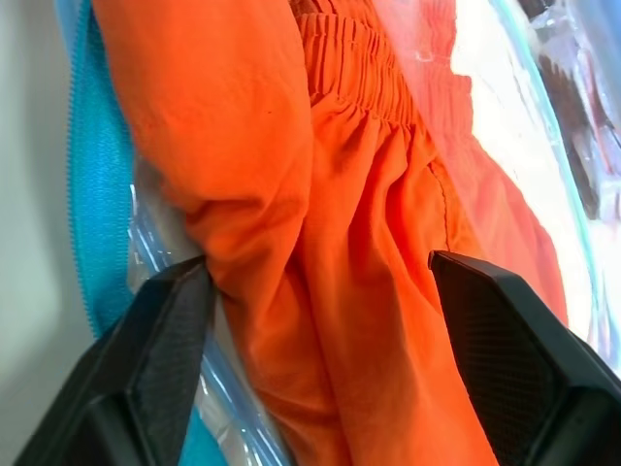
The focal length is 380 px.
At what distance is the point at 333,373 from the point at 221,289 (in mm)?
36

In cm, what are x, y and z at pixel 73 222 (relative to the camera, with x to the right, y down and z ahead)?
(-5.0, -0.2, 8.2)

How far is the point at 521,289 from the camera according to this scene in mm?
74

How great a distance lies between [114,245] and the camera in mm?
85

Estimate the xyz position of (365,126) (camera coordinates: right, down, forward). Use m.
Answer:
(0.020, -0.035, 0.126)

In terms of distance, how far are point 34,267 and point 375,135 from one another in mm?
103

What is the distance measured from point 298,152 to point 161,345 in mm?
51

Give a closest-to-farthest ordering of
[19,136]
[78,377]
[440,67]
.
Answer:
[78,377]
[19,136]
[440,67]

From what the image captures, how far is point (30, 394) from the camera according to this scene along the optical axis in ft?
0.24

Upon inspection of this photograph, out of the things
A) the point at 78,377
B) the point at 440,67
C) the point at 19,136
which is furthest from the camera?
the point at 440,67

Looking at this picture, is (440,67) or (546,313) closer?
(546,313)

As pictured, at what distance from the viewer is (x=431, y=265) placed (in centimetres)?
9.8

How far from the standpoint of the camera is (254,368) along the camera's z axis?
0.09 meters

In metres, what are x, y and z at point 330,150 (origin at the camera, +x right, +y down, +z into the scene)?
(0.008, -0.025, 0.116)

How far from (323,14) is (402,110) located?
46 millimetres

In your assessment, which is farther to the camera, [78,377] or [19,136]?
[19,136]

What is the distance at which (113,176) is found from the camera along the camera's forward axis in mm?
82

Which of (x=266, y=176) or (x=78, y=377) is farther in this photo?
(x=266, y=176)

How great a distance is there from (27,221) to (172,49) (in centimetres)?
4.7

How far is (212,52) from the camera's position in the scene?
7.6 centimetres

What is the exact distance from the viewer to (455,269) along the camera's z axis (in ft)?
0.29

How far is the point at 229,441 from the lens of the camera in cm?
9.2
